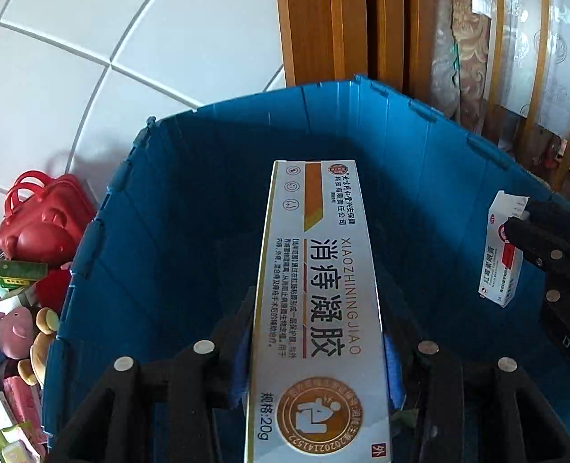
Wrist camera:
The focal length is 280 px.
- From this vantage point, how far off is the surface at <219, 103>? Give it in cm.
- Depth: 43.9 cm.
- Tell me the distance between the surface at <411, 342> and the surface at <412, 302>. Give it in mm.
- Somewhere around 381 mm.
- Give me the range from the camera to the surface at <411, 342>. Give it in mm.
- Depth: 79 mm.
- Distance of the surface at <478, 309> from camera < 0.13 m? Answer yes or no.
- No.
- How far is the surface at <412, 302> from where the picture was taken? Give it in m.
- Roughly 0.411 m from the viewpoint.
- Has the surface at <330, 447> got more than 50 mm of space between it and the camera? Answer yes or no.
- Yes.
